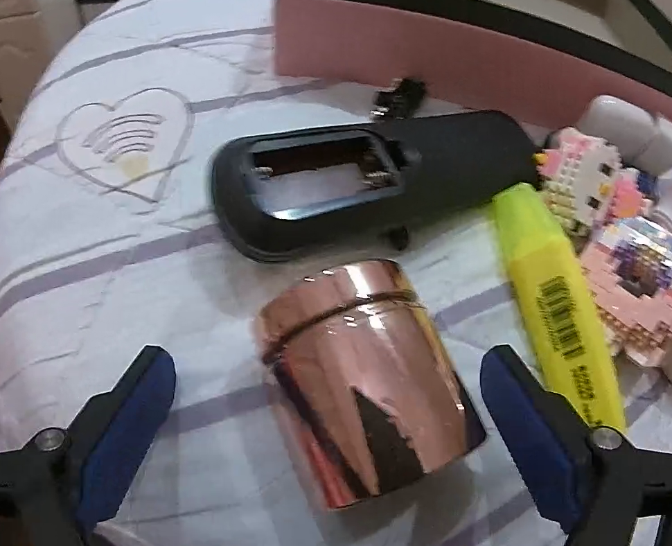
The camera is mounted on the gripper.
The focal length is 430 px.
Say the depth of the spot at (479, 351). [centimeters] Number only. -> 13.6
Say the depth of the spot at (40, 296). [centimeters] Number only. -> 12.6
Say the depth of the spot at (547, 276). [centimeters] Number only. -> 13.7
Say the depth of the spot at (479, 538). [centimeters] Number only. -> 10.5
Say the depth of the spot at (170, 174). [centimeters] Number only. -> 15.5
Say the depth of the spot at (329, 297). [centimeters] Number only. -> 9.7
